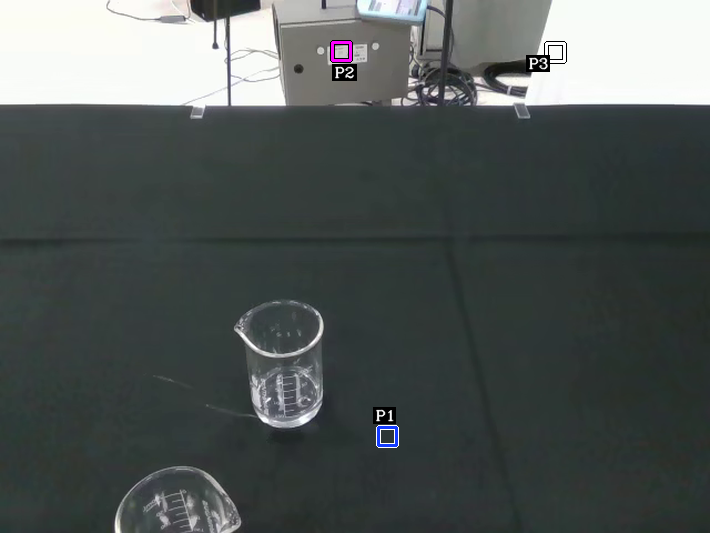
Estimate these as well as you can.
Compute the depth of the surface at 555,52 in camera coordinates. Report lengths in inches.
approximately 68.7 inches
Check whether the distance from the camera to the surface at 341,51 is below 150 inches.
yes
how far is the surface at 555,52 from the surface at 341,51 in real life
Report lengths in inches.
approximately 24.5 inches
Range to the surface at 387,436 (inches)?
approximately 23.4 inches
